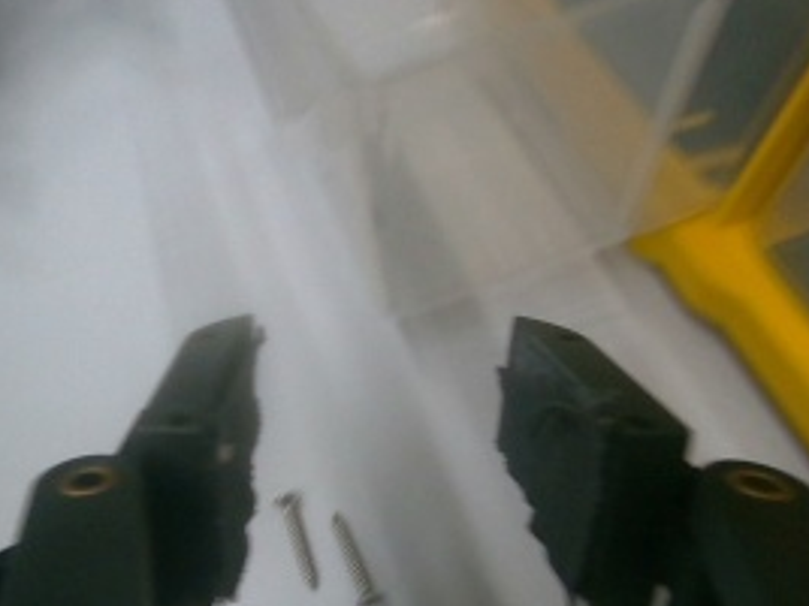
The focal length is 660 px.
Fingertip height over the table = 7.4 cm.
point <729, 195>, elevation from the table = 3.5 cm.
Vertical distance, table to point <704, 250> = 2.3 cm.
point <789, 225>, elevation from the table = 3.6 cm.
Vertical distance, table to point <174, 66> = 0.0 cm.
